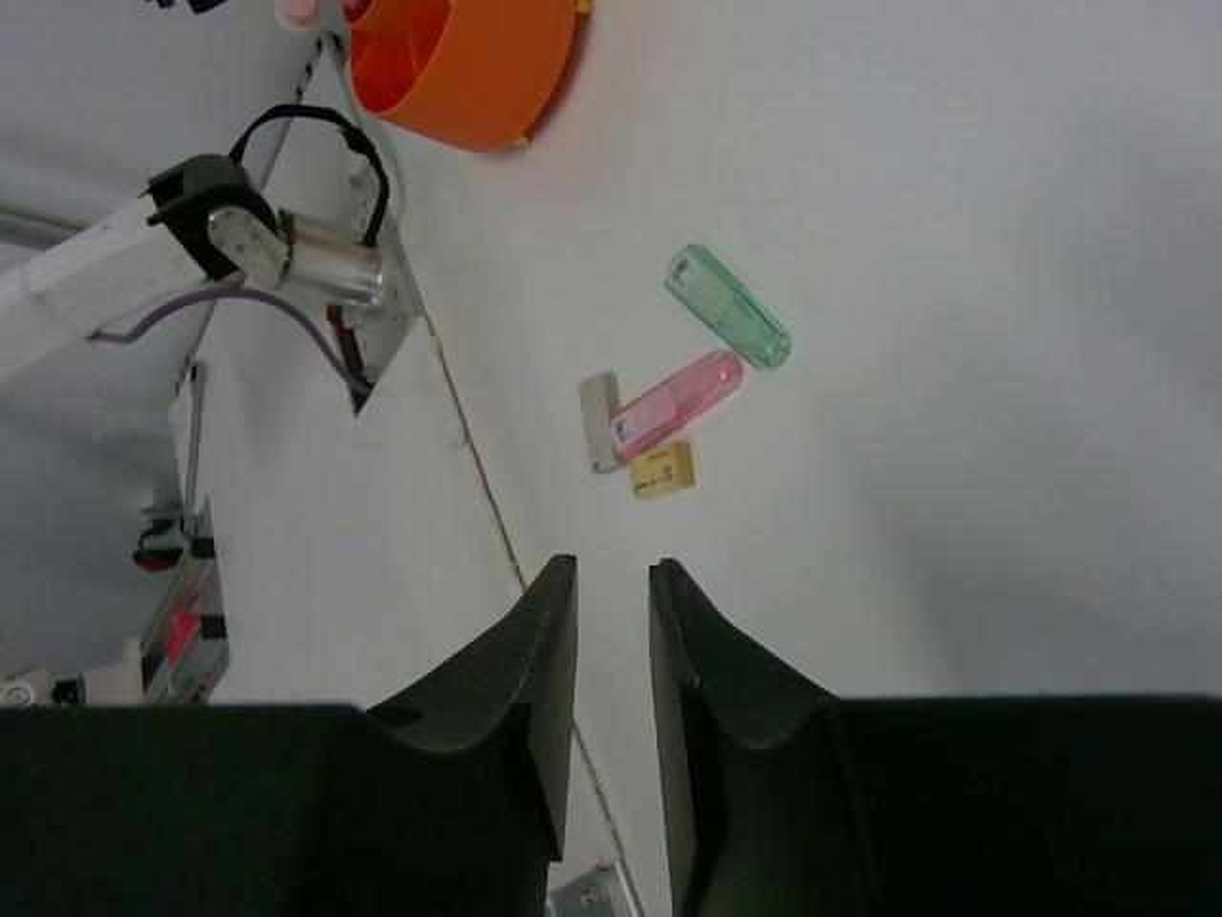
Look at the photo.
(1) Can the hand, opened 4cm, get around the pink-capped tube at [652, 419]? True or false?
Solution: true
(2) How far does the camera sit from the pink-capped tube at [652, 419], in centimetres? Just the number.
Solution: 39.1
